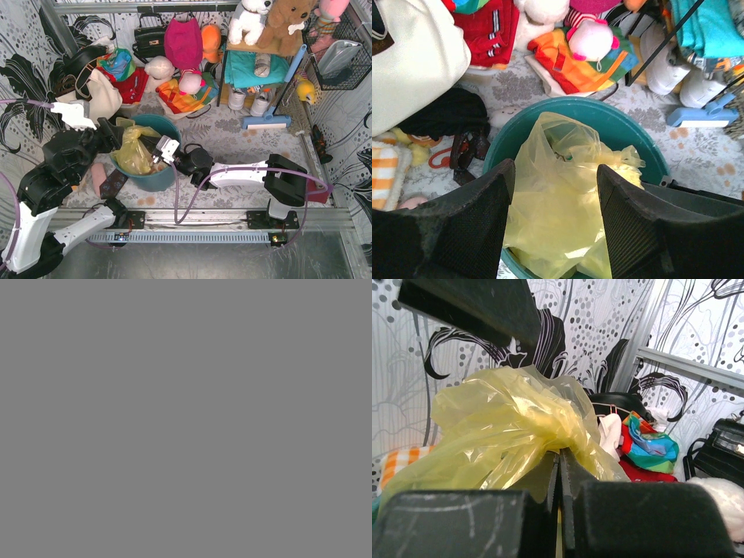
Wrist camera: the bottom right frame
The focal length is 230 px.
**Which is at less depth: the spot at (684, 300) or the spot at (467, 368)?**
spot at (467, 368)

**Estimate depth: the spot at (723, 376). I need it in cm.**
55.5

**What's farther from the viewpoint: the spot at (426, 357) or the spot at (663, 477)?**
spot at (663, 477)

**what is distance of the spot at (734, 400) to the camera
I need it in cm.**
55.4

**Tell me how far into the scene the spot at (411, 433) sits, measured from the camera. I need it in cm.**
51.6

